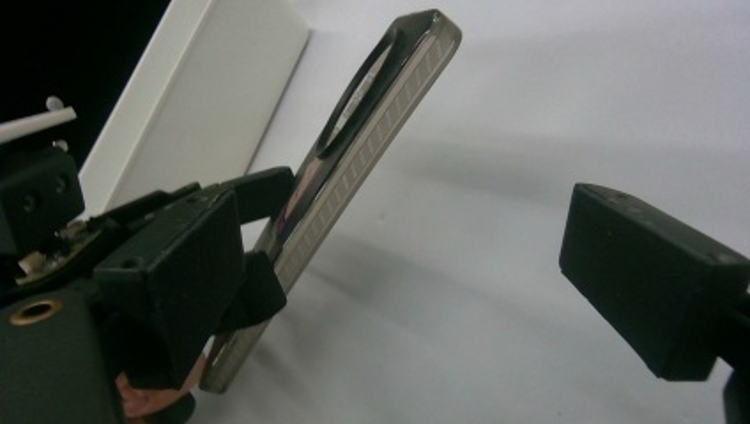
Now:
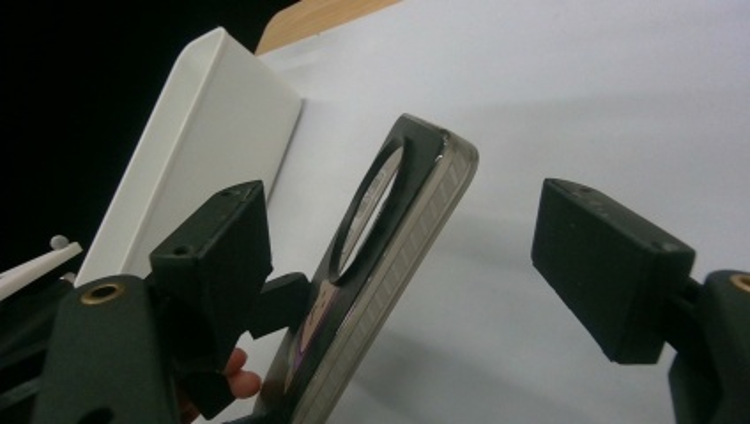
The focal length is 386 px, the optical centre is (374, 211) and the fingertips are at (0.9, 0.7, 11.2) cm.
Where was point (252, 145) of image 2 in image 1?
[256, 70]
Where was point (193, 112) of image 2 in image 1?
[202, 25]
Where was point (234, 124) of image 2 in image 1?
[241, 45]
